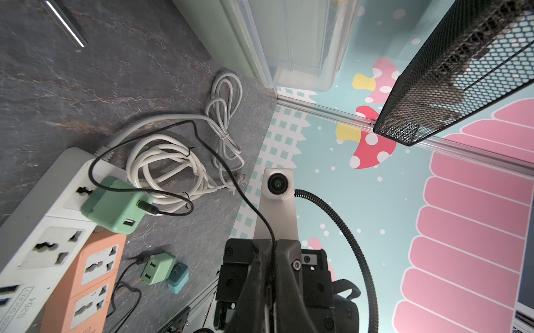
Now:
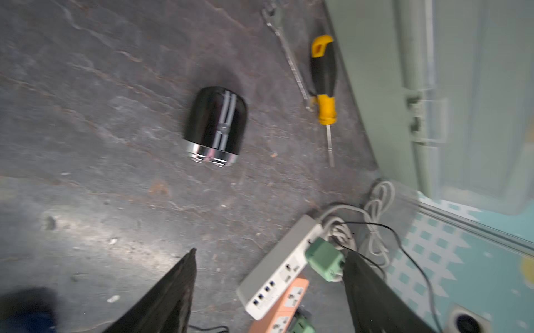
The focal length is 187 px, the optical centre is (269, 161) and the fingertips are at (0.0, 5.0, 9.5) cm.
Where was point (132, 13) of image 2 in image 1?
out of view
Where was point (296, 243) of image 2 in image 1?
[46, 208]
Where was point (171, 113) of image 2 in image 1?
out of view
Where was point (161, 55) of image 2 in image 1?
out of view
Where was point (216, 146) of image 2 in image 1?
out of view
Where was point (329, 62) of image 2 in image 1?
out of view
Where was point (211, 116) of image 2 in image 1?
out of view
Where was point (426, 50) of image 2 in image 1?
out of view
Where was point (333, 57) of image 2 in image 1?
out of view
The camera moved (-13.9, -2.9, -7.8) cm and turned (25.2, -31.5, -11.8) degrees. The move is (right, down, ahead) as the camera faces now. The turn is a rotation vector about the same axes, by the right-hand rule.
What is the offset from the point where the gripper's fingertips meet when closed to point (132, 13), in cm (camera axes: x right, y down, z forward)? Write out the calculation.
In image 1: out of view, so can't triangulate
Depth ≈ 14.6 cm
Right of the camera ≈ -10.8 cm
Down from the camera ≈ -10.9 cm
Offset = (right, down, depth) - fingertips = (-10.8, -10.9, 14.6) - (0.0, 5.0, 9.5) = (-10.8, -15.9, 5.1) cm
Between the fingers? no
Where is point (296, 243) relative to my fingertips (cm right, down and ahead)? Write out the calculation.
In image 1: (46, 208)
Lens distortion: small
Corrected for the turn = (46, 208) rotated by (-25.2, 31.5, 11.8) degrees = (182, 245)
Parallax in x = 182 - 296 = -114 px
Pixels from centre = 182 - 269 = -87 px
Depth = (focal length * move right - pixels from centre * move ahead) / parallax = (187 * (-13.9) - (-87) * (-7.8)) / (-114) = (-2599.3 - 678.6) / (-114) = -3277.9 / (-114) = 28.8 cm
Right of the camera ≈ 4.2 cm
Down from the camera ≈ 11.9 cm
Offset = (right, down, depth) - fingertips = (4.2, 11.9, 28.8) - (0.0, 5.0, 9.5) = (4.2, 6.9, 19.3) cm
Between the fingers? no
